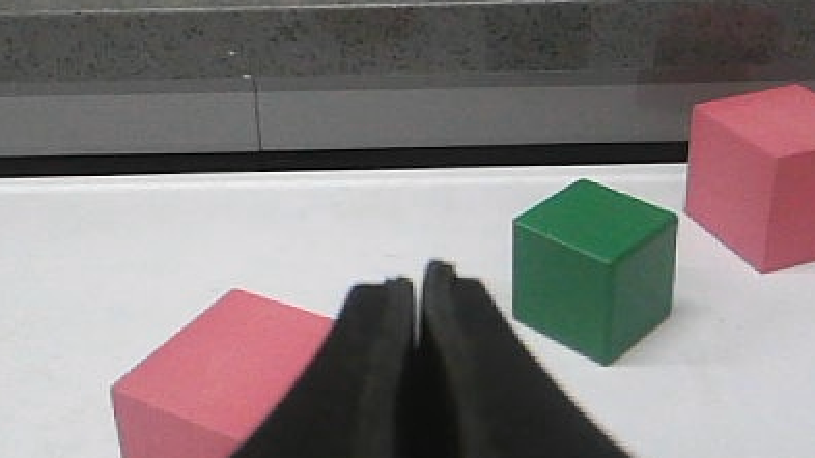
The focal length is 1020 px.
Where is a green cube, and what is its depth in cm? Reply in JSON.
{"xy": [592, 270], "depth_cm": 39.2}
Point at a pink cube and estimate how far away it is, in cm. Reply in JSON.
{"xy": [216, 396], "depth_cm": 30.4}
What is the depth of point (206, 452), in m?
0.298
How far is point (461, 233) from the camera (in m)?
0.500
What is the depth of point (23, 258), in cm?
49.3
